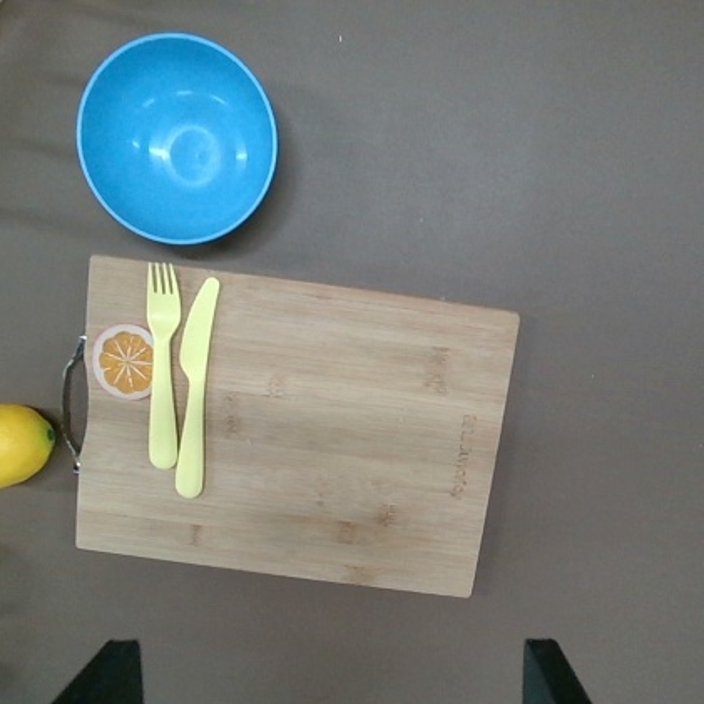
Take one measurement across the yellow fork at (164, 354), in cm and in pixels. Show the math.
Physical span ≈ 15.8 cm
Edge pixels: (163, 264), (167, 468)
Span in pixels = √((167 - 163)² + (468 - 264)²) = 204 px
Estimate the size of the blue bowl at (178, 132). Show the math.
Physical span ≈ 13.6 cm
Edge pixels: (177, 34), (177, 244)
Span in pixels = 244 - 34 = 210 px
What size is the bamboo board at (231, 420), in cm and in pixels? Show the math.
Physical span ≈ 32.3 cm
Edge pixels: (87, 402), (495, 455)
Span in pixels = √((495 - 87)² + (455 - 402)²) = 411 px
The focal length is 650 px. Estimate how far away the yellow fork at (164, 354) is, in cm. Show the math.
Distance = focal length · physical span / span in pixels = 650 · 15.8 / 204 = 50.3 cm
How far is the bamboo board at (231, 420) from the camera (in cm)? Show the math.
Distance = focal length · physical span / span in pixels = 650 · 32.3 / 411 = 51.1 cm
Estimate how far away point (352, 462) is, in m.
0.515
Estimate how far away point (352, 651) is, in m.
0.560
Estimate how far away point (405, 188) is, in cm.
49.2
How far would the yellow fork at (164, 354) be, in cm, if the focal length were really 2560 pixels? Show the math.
Distance = focal length · physical span / span in pixels = 2560 · 15.8 / 204 = 198.3 cm
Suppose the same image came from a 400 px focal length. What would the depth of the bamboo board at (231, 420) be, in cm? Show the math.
Distance = focal length · physical span / span in pixels = 400 · 32.3 / 411 = 31.4 cm
